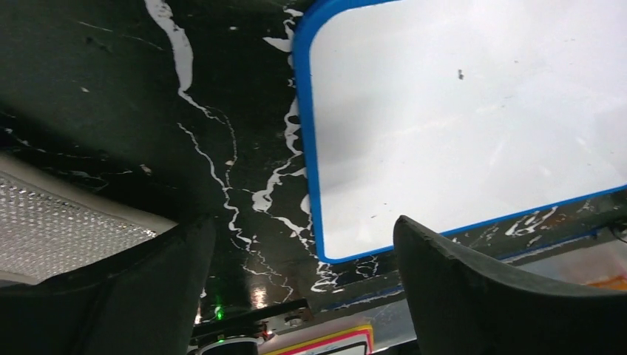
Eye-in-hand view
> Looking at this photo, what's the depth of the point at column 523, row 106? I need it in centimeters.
Approximately 16.7 centimeters.
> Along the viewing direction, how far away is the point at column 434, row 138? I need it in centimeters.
I'd estimate 17.2 centimeters.
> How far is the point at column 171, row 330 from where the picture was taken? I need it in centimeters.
Roughly 10.1 centimeters.
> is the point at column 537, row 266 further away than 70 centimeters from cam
no
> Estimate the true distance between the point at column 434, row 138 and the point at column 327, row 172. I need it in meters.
Around 0.060 meters, point to point.
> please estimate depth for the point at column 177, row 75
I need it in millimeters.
113 millimeters, roughly.
